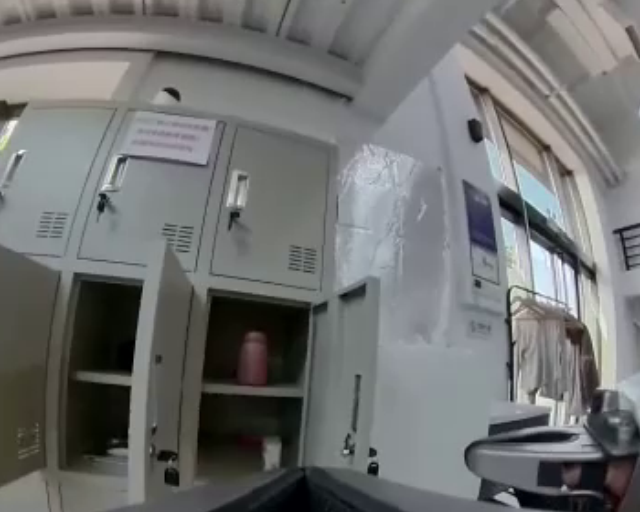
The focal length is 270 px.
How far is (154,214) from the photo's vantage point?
57.3 cm

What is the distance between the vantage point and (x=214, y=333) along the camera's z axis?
77.1cm

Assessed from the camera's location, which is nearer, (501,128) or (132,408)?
(132,408)

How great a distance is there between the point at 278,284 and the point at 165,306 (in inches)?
12.23

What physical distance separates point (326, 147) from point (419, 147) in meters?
1.223

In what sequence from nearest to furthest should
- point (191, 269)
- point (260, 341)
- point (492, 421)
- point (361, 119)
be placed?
point (191, 269)
point (260, 341)
point (492, 421)
point (361, 119)

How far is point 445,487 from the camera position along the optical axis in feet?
1.860

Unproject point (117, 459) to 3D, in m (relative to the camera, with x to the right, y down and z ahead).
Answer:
(-0.461, 0.426, 0.413)

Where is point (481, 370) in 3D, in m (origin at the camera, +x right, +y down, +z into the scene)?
(0.512, 0.328, 0.741)

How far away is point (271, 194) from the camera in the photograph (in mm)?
701

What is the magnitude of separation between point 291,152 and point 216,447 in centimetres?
87.9

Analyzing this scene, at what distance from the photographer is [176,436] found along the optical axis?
0.415 m

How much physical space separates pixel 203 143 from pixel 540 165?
4819 millimetres

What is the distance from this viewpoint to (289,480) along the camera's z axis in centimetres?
8.0

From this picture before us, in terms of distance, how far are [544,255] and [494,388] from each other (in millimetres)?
2269

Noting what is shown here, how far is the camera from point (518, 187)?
2911mm

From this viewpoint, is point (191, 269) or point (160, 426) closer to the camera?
point (160, 426)

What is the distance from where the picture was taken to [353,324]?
1.539 ft

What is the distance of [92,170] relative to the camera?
549 millimetres

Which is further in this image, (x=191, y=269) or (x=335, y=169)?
(x=335, y=169)

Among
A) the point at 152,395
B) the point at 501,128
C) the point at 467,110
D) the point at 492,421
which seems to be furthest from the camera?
the point at 501,128

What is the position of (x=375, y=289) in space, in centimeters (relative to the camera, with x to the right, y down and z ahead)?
(8.8, 5.1, 43.0)

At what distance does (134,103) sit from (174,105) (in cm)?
10.8
